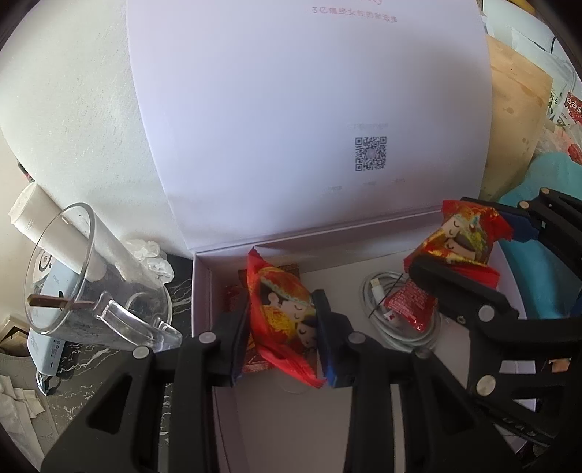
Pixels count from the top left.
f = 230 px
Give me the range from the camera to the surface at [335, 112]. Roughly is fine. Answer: 0.09 m
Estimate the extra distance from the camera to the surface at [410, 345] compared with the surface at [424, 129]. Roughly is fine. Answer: 0.03 m
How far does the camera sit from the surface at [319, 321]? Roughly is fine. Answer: 0.09 m
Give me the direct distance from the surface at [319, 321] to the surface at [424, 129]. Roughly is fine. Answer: 0.12 m
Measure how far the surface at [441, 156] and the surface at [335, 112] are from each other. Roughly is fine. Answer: 0.08 m
